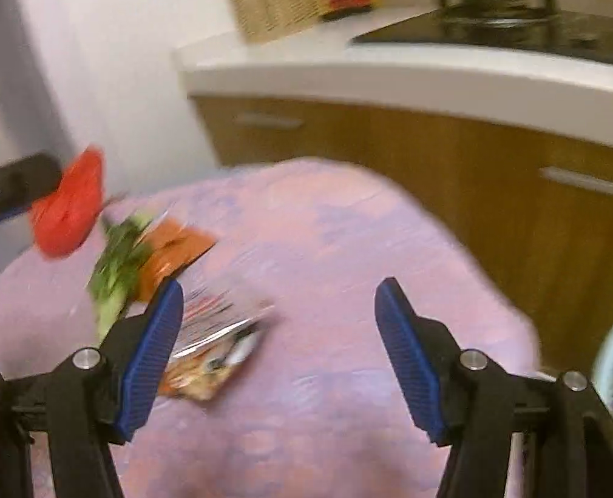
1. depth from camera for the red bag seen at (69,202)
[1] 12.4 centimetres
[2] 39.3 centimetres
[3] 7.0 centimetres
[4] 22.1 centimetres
[2]
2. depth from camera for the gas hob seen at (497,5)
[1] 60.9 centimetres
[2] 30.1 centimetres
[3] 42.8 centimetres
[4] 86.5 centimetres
[3]
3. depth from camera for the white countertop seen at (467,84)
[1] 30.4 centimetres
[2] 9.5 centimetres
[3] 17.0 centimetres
[1]
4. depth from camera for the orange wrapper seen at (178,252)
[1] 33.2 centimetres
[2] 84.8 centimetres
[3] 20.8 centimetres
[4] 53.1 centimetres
[1]
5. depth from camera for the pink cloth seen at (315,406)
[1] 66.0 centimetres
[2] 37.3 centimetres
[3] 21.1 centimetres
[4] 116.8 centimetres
[3]
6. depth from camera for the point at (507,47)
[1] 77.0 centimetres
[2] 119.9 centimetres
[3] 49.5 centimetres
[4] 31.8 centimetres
[4]
